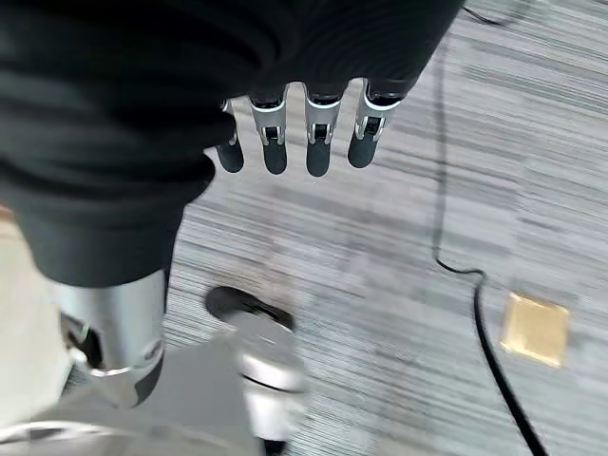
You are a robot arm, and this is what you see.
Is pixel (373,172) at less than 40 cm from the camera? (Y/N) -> N
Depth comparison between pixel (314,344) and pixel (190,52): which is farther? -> pixel (314,344)
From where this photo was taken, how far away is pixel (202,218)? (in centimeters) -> roughly 55.4 cm
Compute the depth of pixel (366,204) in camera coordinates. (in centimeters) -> roughly 55.5 cm
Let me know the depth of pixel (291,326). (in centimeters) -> roughly 52.3 cm
